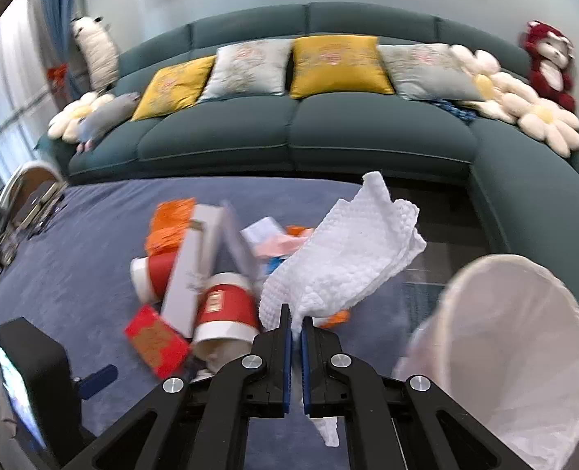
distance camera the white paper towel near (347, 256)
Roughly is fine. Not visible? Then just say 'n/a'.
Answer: 5 inches
